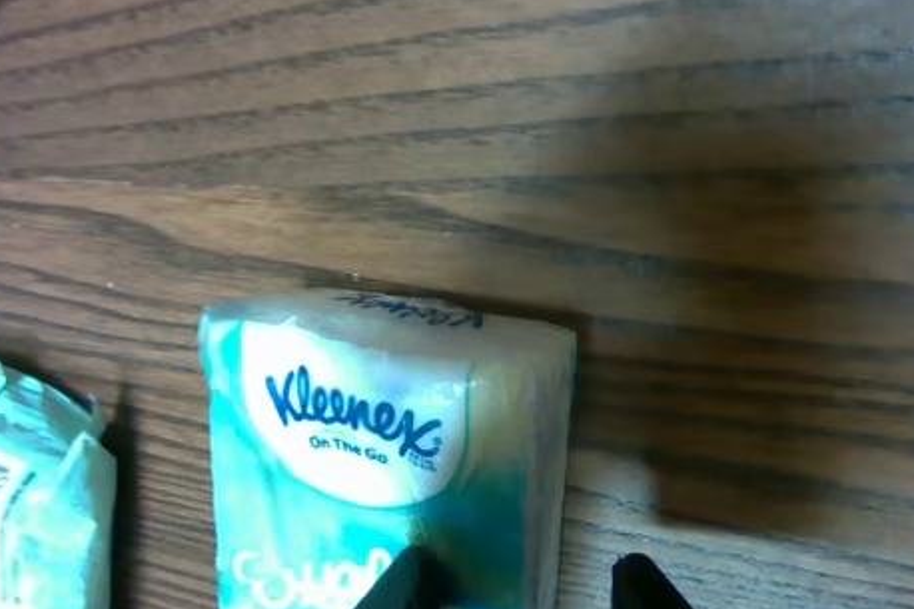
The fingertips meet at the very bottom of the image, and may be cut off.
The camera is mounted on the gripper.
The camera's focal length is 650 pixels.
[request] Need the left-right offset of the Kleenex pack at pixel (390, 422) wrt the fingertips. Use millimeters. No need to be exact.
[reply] 20 mm left
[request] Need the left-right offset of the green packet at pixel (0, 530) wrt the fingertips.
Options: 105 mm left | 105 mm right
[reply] 105 mm left
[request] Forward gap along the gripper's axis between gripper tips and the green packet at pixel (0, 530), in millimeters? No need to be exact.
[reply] 25 mm
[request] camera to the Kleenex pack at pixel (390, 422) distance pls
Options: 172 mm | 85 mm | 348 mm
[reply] 85 mm
